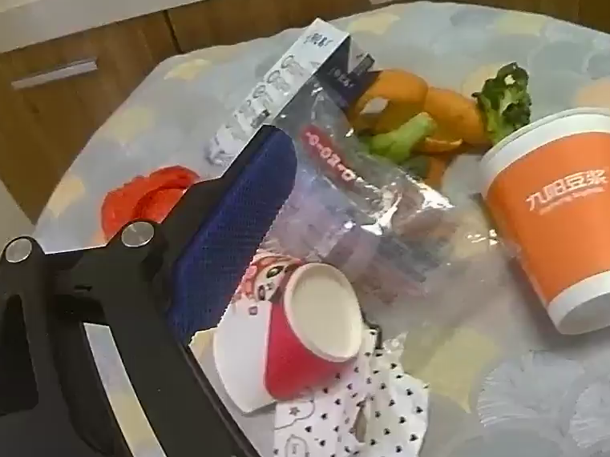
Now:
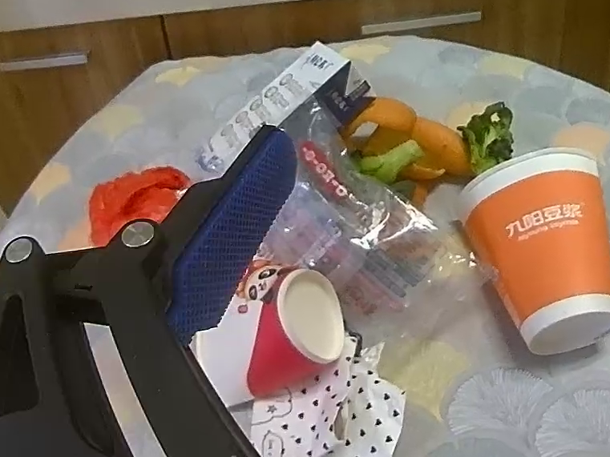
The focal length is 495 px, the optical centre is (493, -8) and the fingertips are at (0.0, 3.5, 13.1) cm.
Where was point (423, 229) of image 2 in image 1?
[439, 208]
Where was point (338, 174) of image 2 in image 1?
[345, 157]
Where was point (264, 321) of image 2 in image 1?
[274, 322]
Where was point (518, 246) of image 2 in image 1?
[540, 220]
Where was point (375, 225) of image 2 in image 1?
[387, 208]
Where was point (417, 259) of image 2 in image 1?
[435, 241]
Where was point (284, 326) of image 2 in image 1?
[293, 326]
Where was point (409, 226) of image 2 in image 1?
[423, 206]
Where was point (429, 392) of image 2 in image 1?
[456, 383]
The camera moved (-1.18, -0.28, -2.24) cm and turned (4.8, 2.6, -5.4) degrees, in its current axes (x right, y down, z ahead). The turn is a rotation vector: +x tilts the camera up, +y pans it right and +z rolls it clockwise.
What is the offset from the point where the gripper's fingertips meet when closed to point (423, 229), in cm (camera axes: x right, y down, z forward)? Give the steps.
In image 1: (439, 208)
Lens distortion: large, but it mostly cancels out here
Without the rotation = (439, 208) rotated by (-4.8, -2.6, 5.4) degrees = (390, 254)
Parallax in x = 390 - 423 = -33 px
Pixels from centre = 390 - 493 = -103 px
Depth = (focal length * move right - pixels from centre * move ahead) / parallax = (495 * (-1.18) - (-103) * (-2.24)) / (-33) = (-584.1 - 230.72) / (-33) = -814.82 / (-33) = 24.7 cm
Right of the camera: about -3.8 cm
Down from the camera: about 13.0 cm
From the fingertips = (right, down, depth) - fingertips = (-3.8, 13.0, 24.7) - (0.0, 3.5, 13.1) = (-3.8, 9.5, 11.6) cm
Between the fingers? no
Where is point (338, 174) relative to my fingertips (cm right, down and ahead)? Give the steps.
In image 1: (345, 157)
Lens distortion: large, but it mostly cancels out here
Without the rotation = (345, 157) rotated by (-4.8, -2.6, 5.4) degrees = (297, 191)
Parallax in x = 297 - 338 = -41 px
Pixels from centre = 297 - 493 = -196 px
Depth = (focal length * move right - pixels from centre * move ahead) / parallax = (495 * (-1.18) - (-196) * (-2.24)) / (-41) = (-584.1 - 439.04) / (-41) = -1023.14 / (-41) = 25.0 cm
Right of the camera: about -8.5 cm
Down from the camera: about 10.0 cm
From the fingertips = (right, down, depth) - fingertips = (-8.5, 10.0, 25.0) - (0.0, 3.5, 13.1) = (-8.5, 6.5, 11.9) cm
Between the fingers? no
